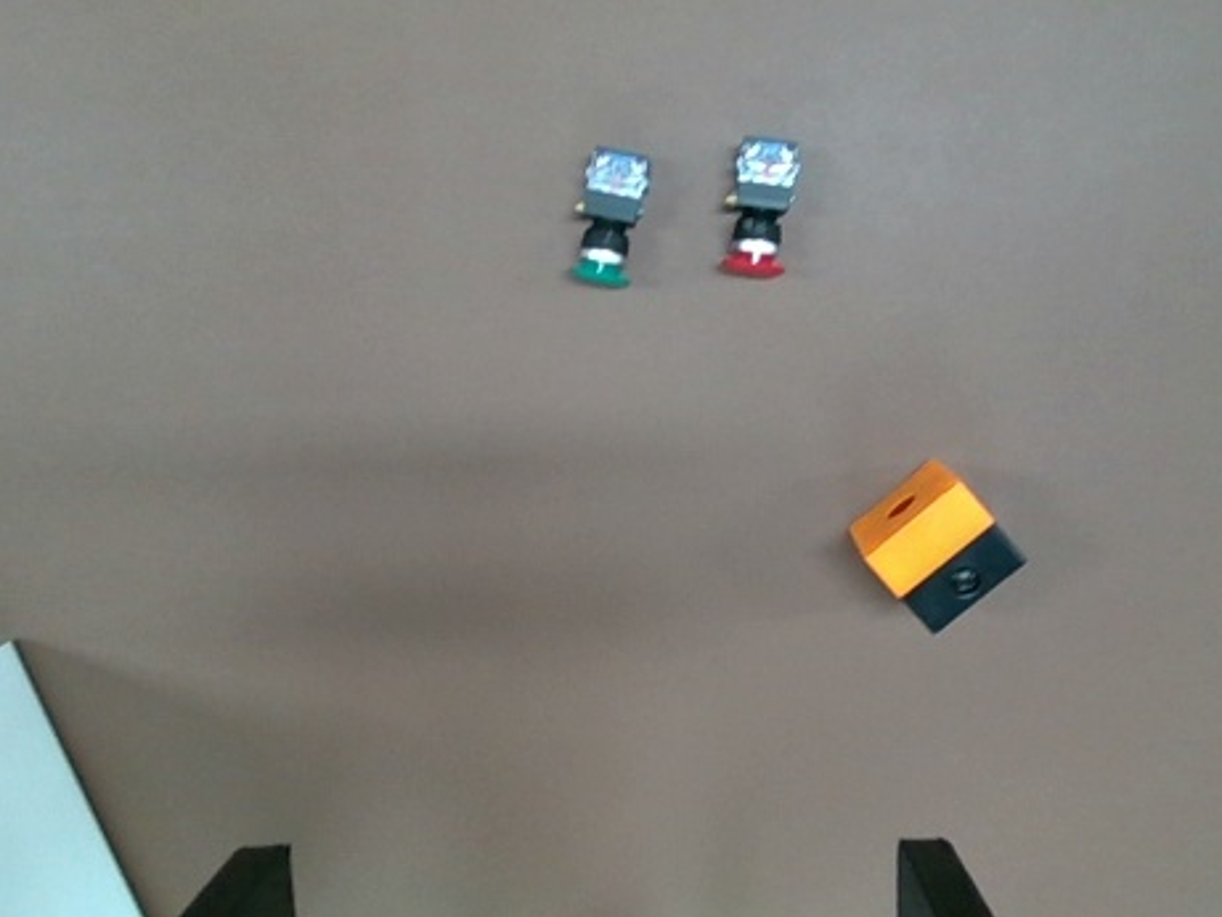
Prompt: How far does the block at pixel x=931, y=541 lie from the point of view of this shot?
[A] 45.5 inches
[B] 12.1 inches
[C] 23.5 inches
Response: C

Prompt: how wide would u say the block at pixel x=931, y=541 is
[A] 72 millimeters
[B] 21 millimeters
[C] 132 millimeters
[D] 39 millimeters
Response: A

